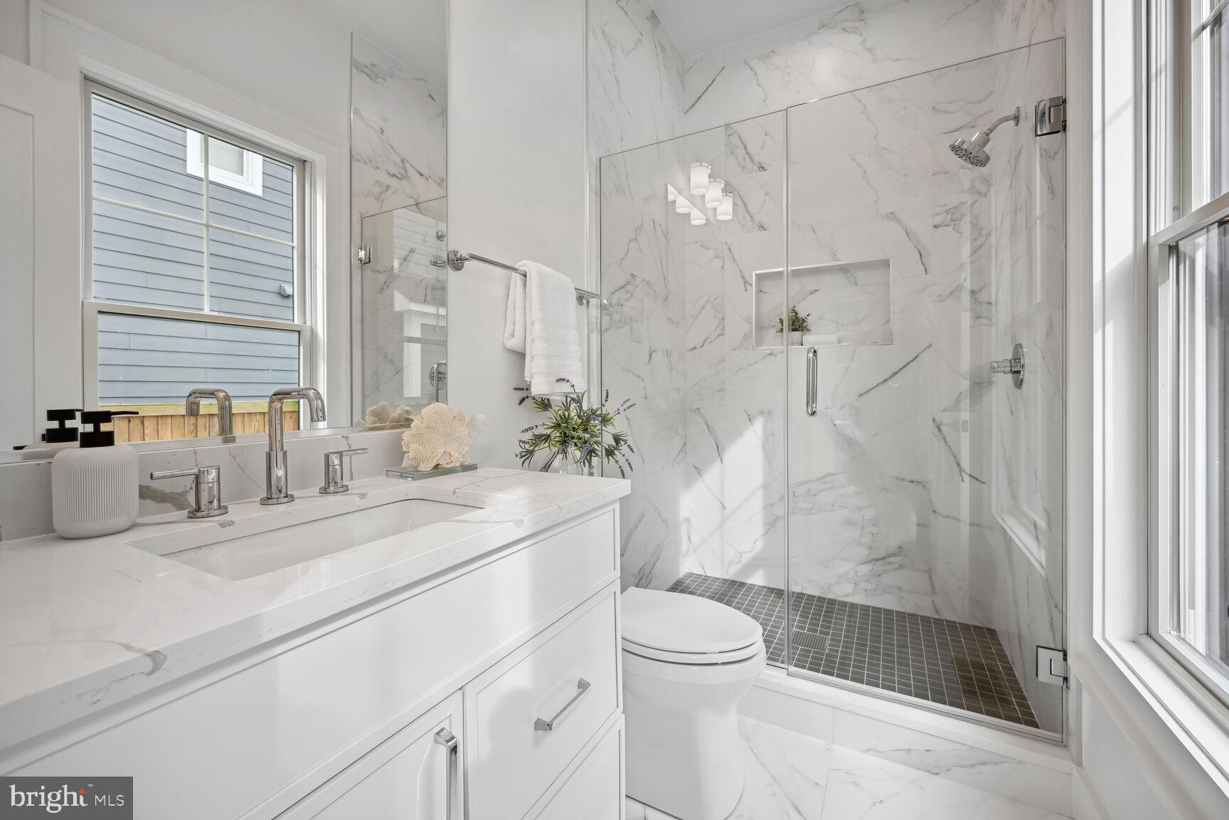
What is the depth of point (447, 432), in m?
1.109
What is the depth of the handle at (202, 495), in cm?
73.3
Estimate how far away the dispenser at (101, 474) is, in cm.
65.4
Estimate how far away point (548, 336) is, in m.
1.519
